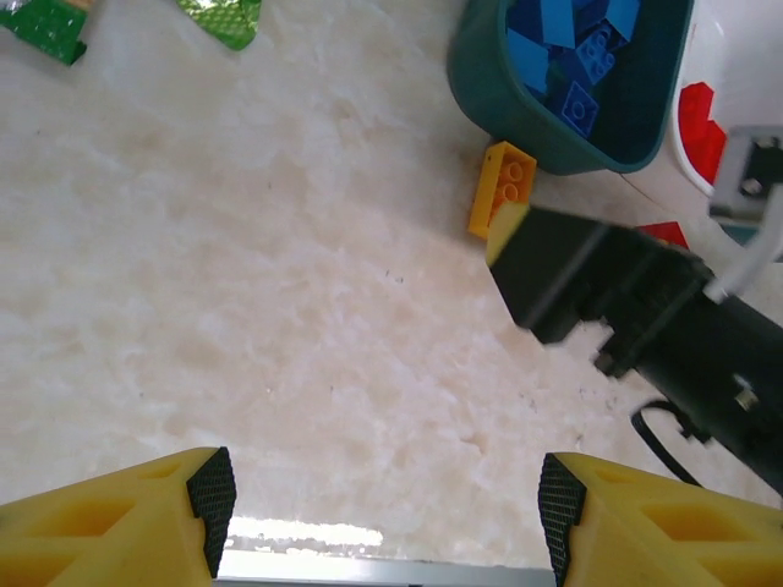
State whether the gripper appears to the left or right of the blue lego near column 571, row 104 in the photo.
Left.

Is the blue brick near column 529, row 55 located at a straight-line distance greater than 100mm from the gripper's fingertips?
Yep.

Should the gripper move down or up in the image if it needs to back off from the blue lego near column 571, row 104?
Down.

